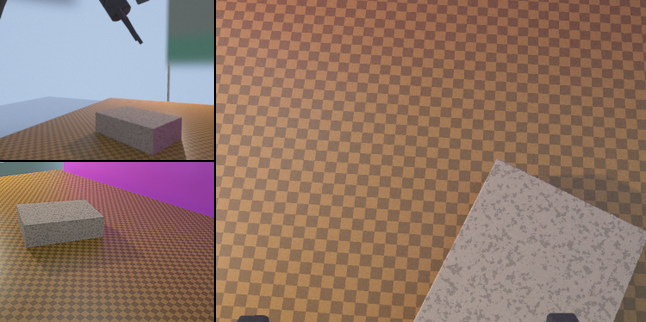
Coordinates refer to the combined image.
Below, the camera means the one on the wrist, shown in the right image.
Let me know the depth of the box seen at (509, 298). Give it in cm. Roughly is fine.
32 centimetres
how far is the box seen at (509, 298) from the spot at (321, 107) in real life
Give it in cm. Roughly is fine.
26 centimetres
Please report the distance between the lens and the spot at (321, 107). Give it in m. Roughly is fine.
0.43 metres
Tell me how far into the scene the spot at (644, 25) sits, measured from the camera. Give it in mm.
469 millimetres
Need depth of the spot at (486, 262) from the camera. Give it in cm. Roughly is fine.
33 centimetres
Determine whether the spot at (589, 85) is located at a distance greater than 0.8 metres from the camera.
No
